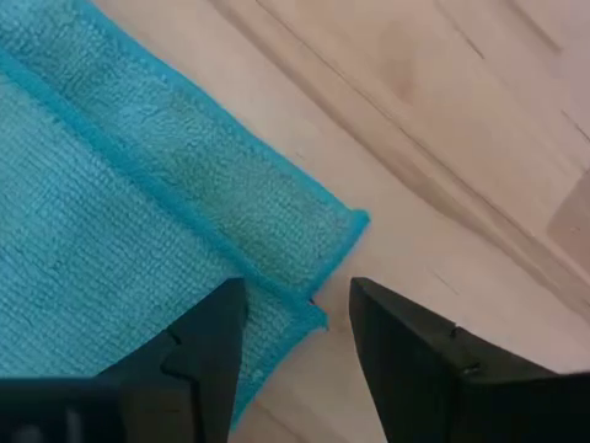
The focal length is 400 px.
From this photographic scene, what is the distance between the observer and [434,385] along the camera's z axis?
67mm

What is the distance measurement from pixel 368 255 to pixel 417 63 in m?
0.062

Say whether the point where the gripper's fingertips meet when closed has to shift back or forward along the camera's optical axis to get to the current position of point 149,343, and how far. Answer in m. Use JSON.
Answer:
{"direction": "back", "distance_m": 0.044}

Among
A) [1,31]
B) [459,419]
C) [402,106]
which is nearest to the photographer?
[459,419]

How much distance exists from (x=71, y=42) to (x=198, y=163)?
0.154 ft

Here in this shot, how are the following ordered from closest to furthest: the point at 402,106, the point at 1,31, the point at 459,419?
the point at 459,419
the point at 1,31
the point at 402,106

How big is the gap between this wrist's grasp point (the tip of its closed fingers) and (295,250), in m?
0.011

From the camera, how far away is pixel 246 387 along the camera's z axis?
0.354 feet

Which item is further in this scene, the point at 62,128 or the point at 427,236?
the point at 427,236

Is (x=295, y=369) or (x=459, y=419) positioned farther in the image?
(x=295, y=369)

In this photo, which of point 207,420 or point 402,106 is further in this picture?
point 402,106

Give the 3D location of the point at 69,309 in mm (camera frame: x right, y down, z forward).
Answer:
(-59, 23, 98)

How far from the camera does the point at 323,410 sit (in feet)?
0.372

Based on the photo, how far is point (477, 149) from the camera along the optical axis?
0.429 feet

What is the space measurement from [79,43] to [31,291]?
0.220 ft

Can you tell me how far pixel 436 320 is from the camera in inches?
3.18

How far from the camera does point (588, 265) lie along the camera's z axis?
0.137 m

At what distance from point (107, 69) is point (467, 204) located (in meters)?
0.113

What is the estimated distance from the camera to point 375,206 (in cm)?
12.2

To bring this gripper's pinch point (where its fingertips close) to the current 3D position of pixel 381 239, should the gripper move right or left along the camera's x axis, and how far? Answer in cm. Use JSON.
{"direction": "right", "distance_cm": 2.6}

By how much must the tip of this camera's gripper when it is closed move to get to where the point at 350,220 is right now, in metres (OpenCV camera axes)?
(0.016, -0.019, 0.009)

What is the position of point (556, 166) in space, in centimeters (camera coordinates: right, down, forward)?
(8.4, -1.8, 13.7)

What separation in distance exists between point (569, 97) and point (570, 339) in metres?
0.078

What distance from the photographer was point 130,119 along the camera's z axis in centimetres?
10.3

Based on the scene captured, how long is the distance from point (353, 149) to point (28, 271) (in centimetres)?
9.6

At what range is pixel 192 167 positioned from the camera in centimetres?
10.7

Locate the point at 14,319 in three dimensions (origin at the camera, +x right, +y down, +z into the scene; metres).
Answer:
(-0.072, 0.025, 0.095)
